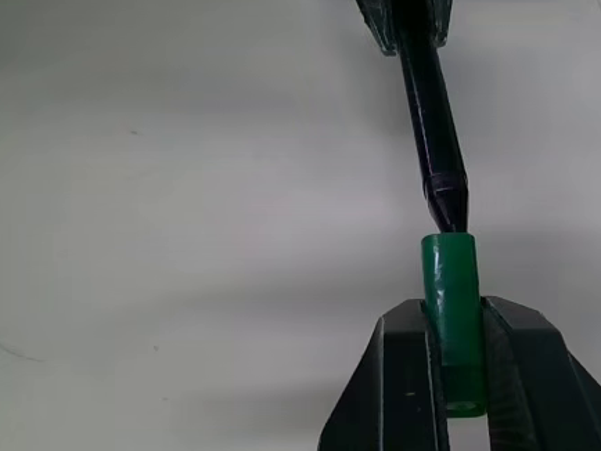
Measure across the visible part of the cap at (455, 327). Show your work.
Physical span ≈ 3.4 cm
Opposite edges: (446, 232), (464, 417)
Apparent span = √((464 - 446)² + (417 - 232)²) = 186 px
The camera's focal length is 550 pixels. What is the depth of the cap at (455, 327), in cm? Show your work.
Depth = focal length × physical span / apparent span = 550 × 3.4 / 186 = 10.1 cm
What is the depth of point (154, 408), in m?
0.17
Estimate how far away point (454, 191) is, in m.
0.11
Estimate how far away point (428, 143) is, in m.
0.12
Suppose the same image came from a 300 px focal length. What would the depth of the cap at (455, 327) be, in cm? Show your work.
Depth = focal length × physical span / apparent span = 300 × 3.4 / 186 = 5.5 cm
